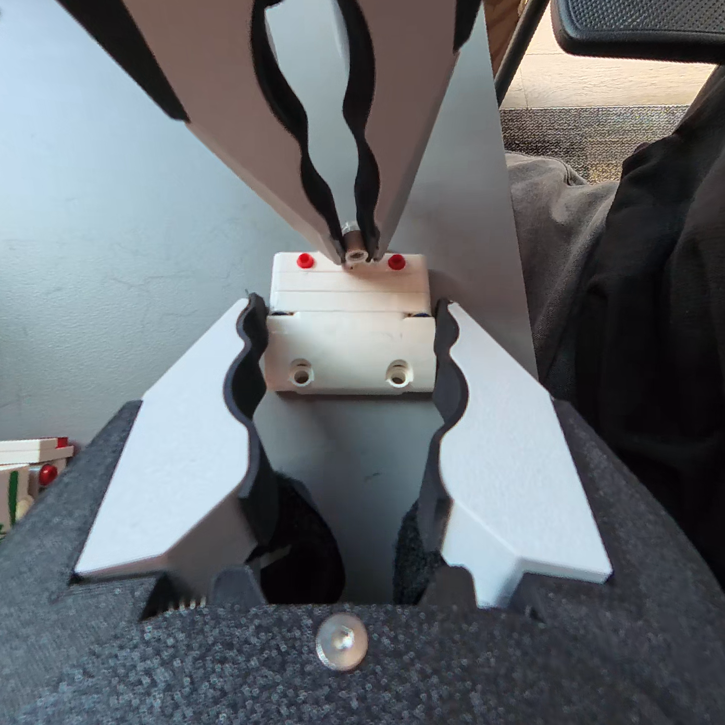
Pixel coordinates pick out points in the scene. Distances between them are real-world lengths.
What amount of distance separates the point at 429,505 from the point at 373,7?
96mm

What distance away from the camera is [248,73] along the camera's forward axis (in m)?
0.085

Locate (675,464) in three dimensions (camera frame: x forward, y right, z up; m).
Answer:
(0.210, 0.151, -0.049)

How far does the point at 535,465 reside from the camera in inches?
3.12

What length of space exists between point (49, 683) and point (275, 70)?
0.119 m

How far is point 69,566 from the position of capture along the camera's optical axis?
0.061 m

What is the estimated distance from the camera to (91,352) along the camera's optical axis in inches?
5.67

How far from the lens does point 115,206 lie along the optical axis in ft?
0.511

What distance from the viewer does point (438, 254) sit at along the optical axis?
15.8 centimetres

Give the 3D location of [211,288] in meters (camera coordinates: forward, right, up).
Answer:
(0.151, -0.056, 0.027)

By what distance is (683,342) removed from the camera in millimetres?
219

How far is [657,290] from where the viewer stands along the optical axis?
247mm

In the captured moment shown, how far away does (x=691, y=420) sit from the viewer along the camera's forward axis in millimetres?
217

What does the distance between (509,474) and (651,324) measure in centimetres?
21.3

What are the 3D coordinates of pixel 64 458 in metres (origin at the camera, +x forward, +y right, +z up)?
(0.132, -0.095, -0.030)
